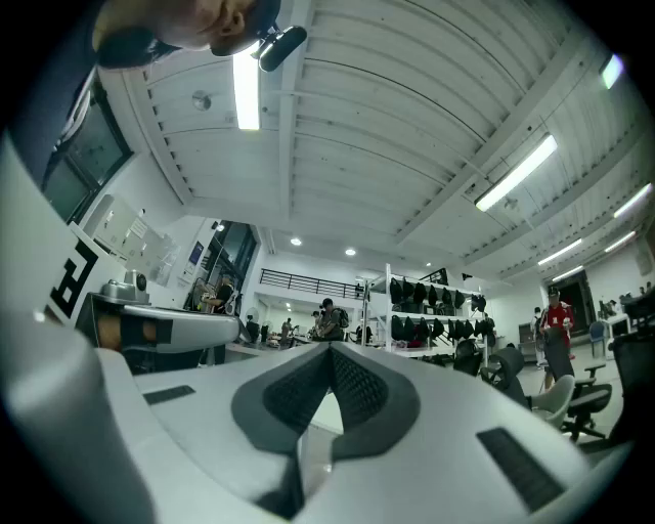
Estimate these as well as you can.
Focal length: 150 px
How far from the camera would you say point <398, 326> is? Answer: Estimated at 1.43 m.
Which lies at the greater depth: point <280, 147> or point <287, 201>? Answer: The more distant is point <287, 201>.
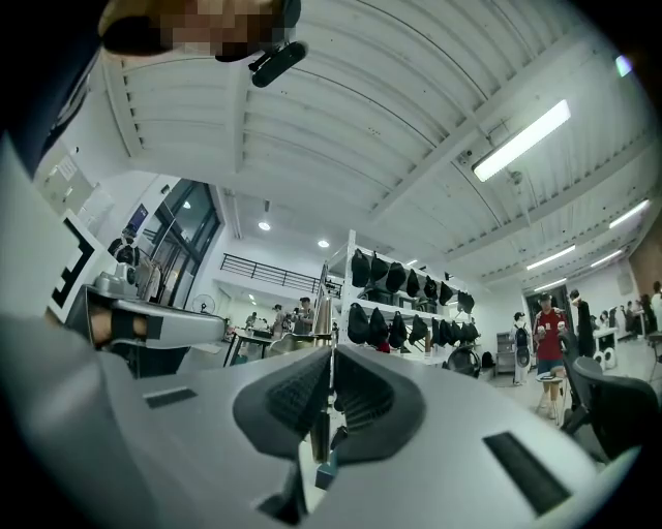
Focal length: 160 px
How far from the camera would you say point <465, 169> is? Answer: Estimated at 1.31 m.
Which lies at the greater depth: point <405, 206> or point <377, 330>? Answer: The more distant is point <405, 206>.
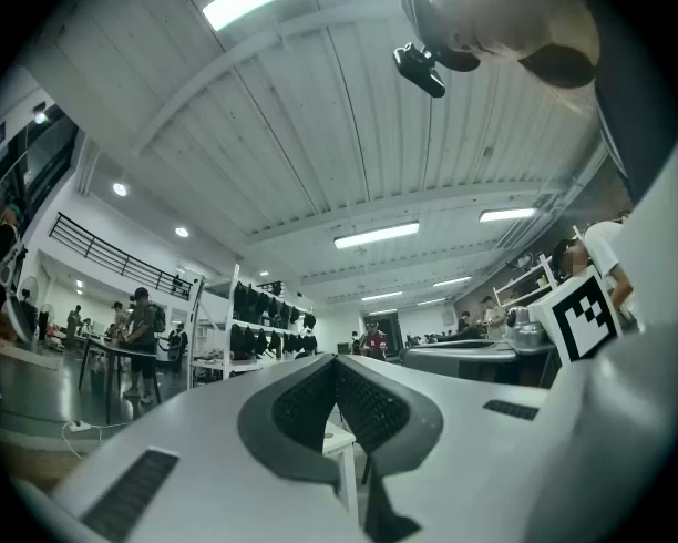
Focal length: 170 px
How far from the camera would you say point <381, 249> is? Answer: Estimated at 3.40 m.
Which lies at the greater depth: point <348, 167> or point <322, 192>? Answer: The more distant is point <322, 192>.
